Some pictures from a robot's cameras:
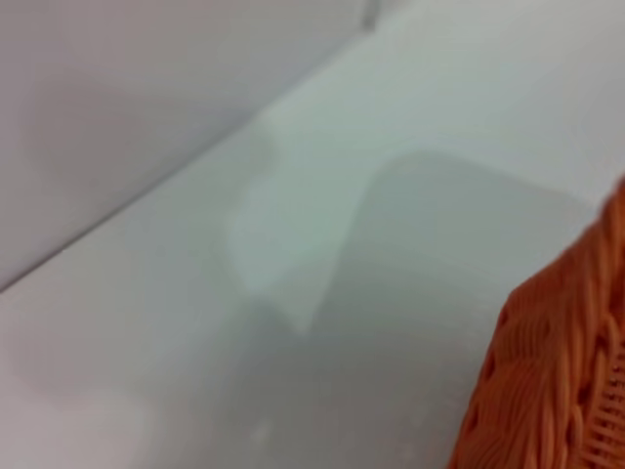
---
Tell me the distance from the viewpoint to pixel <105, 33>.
8.9 inches
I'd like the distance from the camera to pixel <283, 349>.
12.4 inches
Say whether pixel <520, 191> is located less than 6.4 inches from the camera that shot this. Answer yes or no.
no
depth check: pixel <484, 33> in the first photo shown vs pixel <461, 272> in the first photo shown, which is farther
pixel <484, 33> in the first photo shown
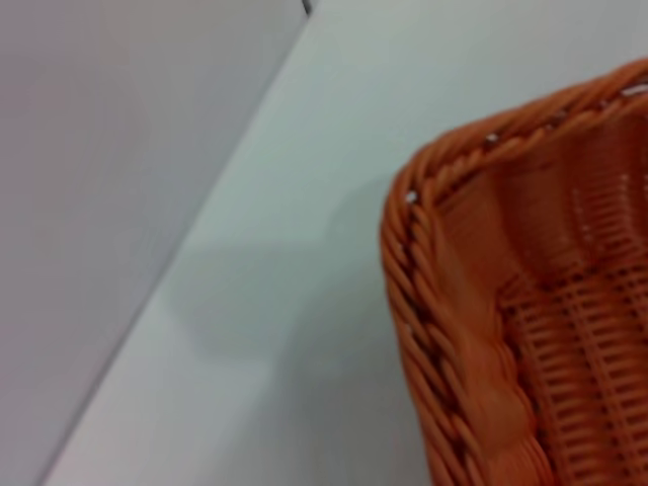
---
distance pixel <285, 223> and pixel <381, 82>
3.7 inches
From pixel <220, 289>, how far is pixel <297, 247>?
1.9 inches
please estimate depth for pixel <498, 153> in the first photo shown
13.7 inches
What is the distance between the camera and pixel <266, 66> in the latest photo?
14.5 inches
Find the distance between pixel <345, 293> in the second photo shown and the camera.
12.0 inches
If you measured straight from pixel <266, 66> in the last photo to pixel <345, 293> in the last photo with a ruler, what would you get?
6.0 inches
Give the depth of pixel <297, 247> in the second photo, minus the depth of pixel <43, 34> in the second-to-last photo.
4.6 inches
